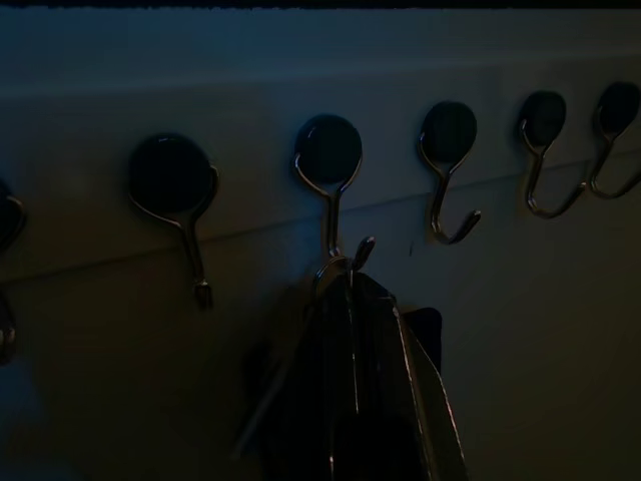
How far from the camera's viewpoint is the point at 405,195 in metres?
0.13

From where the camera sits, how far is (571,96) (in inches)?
6.13

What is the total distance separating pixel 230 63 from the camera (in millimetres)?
100

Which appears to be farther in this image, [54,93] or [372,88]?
[372,88]

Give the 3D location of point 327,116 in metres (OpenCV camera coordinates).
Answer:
(0.001, -0.034, 0.112)

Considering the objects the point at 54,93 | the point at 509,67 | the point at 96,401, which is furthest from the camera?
the point at 509,67

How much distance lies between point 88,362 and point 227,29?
9.1 cm

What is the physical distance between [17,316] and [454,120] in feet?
0.43

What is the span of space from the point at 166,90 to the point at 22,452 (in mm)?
100

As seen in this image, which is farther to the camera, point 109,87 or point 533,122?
point 533,122

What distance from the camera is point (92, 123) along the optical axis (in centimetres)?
9.1

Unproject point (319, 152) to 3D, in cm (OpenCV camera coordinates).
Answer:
(-0.1, -2.4, 11.3)

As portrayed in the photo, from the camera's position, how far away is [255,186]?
0.11 meters

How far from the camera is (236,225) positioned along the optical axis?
0.11 m

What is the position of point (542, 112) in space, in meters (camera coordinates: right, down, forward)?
(0.079, -0.046, 0.146)

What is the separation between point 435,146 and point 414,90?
19 millimetres

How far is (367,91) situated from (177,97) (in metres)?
0.05

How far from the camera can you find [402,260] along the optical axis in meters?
0.14

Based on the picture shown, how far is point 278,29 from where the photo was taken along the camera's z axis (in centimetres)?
10.4

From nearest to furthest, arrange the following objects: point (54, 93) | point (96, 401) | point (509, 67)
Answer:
point (54, 93), point (96, 401), point (509, 67)

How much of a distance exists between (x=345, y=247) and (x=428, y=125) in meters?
0.05

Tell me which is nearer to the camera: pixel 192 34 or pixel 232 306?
pixel 192 34

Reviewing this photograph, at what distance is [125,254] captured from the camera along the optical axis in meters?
0.10
